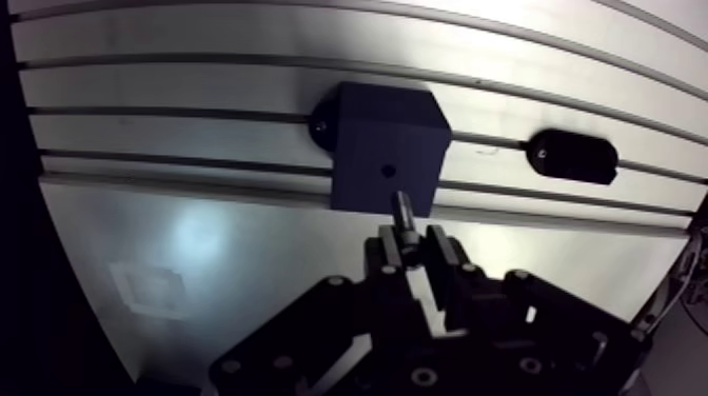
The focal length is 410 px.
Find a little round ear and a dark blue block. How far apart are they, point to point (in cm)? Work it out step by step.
Little round ear: pixel (319, 125), depth ≈ 32.0 cm
Dark blue block: pixel (385, 132), depth ≈ 25.9 cm
Difference in the image plane ≈ 4.8 cm
Depth difference = 32.0 - 25.9 = 6.1 cm
Straight-line distance = √(difference in the image plane² + depth difference²) = √(4.8² + 6.1²) = 7.8 cm
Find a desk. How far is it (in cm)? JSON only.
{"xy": [211, 65], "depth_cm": 30.2}
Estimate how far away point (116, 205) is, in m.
0.374
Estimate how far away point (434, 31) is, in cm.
28.1
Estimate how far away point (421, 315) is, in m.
0.106
